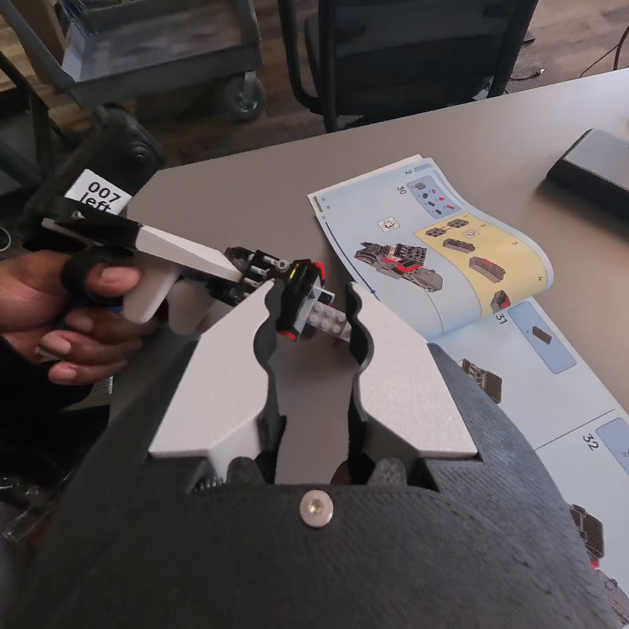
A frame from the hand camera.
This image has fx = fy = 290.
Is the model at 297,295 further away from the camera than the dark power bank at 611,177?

nope

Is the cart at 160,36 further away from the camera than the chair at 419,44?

yep

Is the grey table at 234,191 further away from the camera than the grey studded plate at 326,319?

yep

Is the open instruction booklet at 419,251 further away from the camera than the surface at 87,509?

yep

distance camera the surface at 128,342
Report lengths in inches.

I'd estimate 8.5 inches.

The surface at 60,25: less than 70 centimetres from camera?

nope

